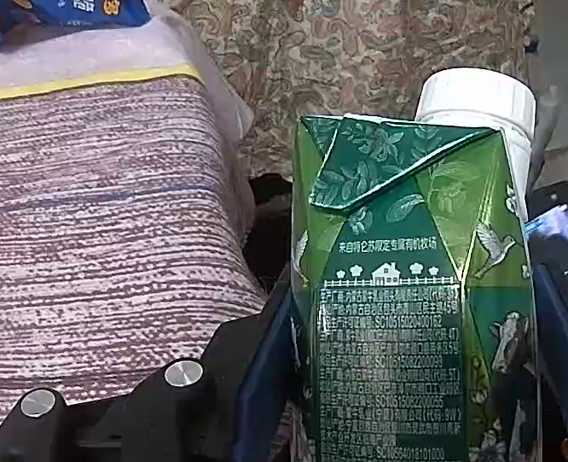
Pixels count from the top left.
Query: please estimate depth for pixel <163, 248>
Give it in cm. No need to be exact. Digits only.
Result: 18
Query: How far back from the lens is pixel <550, 171> (cm)? No need to be exact. Digits only.
Result: 57
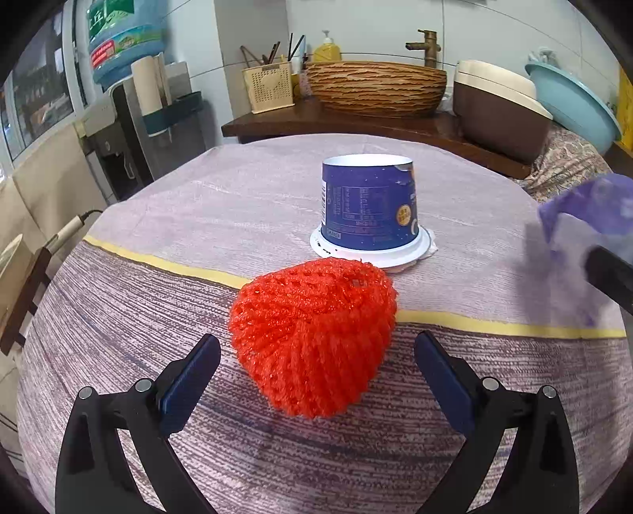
Query: please estimate depth for pixel <356, 279>
Give it in cm. No need to be exact. Digits only.
Result: 12
Query: How far back from the lens is pixel <212, 399> (cm)? No need to be exact. Digits only.
Result: 12
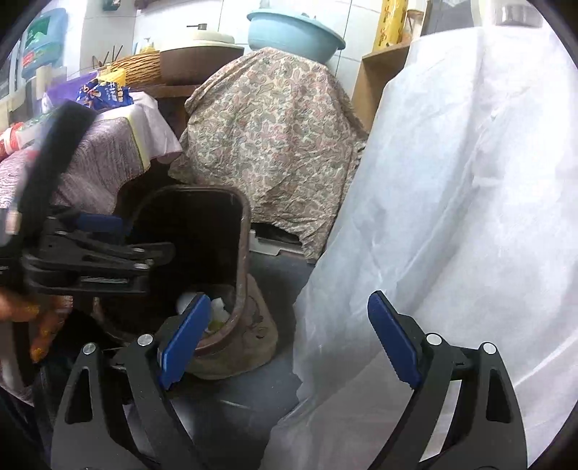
Query: please estimate depth for pixel <223, 344>
Give it in cm. No need to be exact. Digits only.
Result: 21
Query: How far back from the lens is pixel <317, 218> (cm)? No need to be exact. Digits only.
Result: 75
